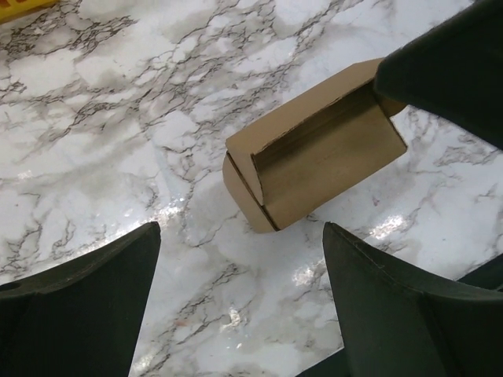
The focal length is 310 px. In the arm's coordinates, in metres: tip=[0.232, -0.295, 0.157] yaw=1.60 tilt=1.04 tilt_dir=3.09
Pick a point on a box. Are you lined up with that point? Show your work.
Box: at (314, 161)
Going straight down, the gripper lands at: (227, 237)
Error right in the picture ≈ 0.050 m
Error up in the picture ≈ 0.047 m
Picture right, in the arm's axes = (cos(yaw), sin(yaw)) = (cos(1.60), sin(1.60)) = (-0.029, 1.000)
Picture up, in the arm's axes = (-sin(yaw), cos(yaw)) = (-1.000, -0.029)
Move = error right × picture right + error up × picture up = 0.050 × (-0.029, 1.000) + 0.047 × (-1.000, -0.029) = (-0.048, 0.049) m
Goal = tip + move = (0.232, -0.295) + (-0.048, 0.049) = (0.184, -0.246) m
Length of the move = √((-0.048)² + 0.049²) = 0.069 m
Lined up (within 0.02 m)? 0.069 ≥ 0.02, so no
